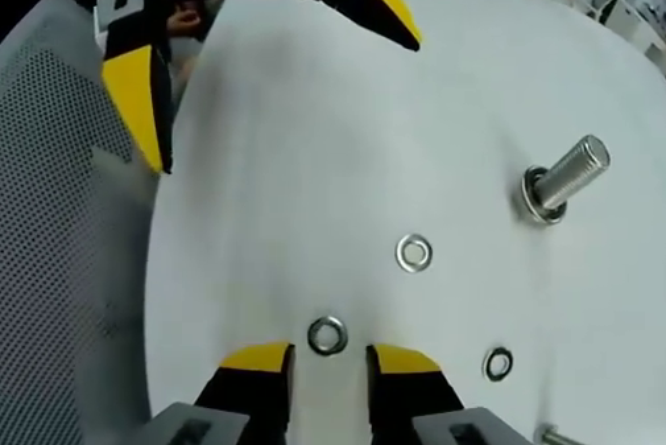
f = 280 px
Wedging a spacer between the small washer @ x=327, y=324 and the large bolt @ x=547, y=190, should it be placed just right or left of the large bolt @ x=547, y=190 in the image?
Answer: Left
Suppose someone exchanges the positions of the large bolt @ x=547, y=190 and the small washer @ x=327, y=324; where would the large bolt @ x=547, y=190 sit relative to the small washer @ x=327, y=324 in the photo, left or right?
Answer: Left
